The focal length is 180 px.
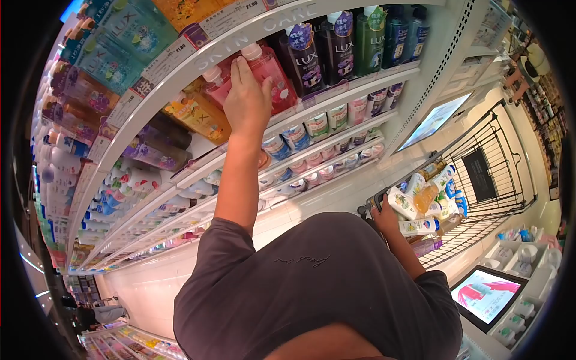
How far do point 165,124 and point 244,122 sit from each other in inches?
13.02

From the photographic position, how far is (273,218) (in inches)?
59.61

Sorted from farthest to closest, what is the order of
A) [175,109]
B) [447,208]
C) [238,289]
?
[447,208], [175,109], [238,289]

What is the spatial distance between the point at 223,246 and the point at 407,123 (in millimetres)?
846

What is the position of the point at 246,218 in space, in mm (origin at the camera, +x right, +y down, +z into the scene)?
(-92, 78, 344)

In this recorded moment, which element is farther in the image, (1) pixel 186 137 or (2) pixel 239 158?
(1) pixel 186 137

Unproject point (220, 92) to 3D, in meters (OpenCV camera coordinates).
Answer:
(-0.149, -0.176, 0.328)

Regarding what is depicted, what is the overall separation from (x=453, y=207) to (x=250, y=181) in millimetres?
1095

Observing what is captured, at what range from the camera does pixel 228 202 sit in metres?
0.33

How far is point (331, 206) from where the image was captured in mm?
1393

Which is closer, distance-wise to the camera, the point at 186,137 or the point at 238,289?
the point at 238,289

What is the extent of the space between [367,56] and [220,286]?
567 mm

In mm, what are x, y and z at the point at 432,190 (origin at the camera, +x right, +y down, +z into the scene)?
(691, 59, 718)

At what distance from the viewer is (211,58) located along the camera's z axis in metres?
0.21

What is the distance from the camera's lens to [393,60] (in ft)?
1.29

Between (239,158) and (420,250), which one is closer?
(239,158)

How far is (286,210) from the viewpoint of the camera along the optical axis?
1.49m

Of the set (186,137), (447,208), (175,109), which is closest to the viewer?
(175,109)

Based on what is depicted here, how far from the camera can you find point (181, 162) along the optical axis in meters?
0.51

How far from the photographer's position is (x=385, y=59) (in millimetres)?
396

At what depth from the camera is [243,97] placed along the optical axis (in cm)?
27.2

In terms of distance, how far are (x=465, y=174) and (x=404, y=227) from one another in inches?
20.68

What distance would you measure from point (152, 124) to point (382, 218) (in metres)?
0.75
